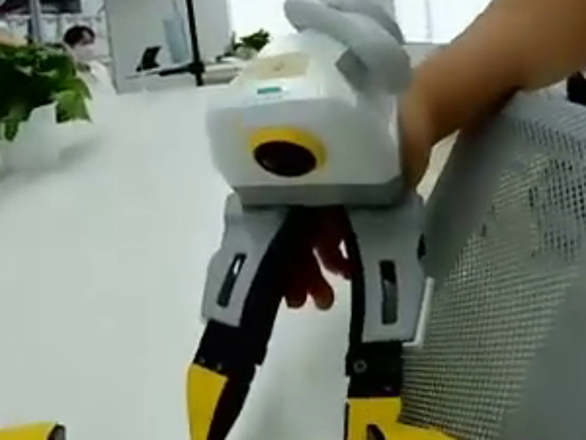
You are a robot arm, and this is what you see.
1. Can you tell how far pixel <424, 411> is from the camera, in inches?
around 8.4 in
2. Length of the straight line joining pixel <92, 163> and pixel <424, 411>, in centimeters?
around 71.9 cm
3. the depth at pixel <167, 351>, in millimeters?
around 265 mm
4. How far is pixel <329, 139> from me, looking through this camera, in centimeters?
around 14.0 cm
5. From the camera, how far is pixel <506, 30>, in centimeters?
around 22.0 cm
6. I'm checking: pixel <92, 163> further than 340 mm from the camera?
yes
